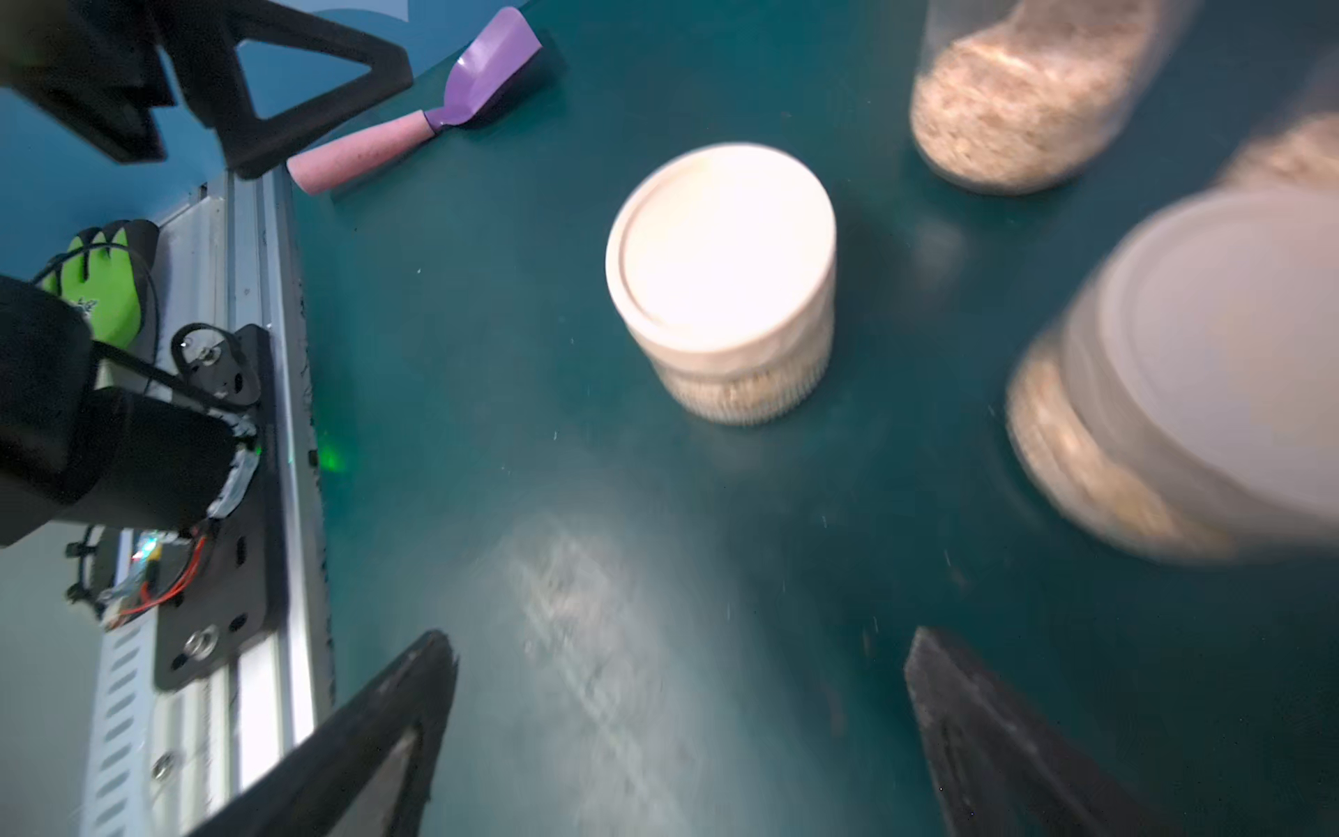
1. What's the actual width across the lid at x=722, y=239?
Around 7.8 centimeters, I'd say.
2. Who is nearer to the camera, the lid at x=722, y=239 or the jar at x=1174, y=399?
I'd say the jar.
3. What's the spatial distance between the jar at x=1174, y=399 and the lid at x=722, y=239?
12.5 centimeters or so.
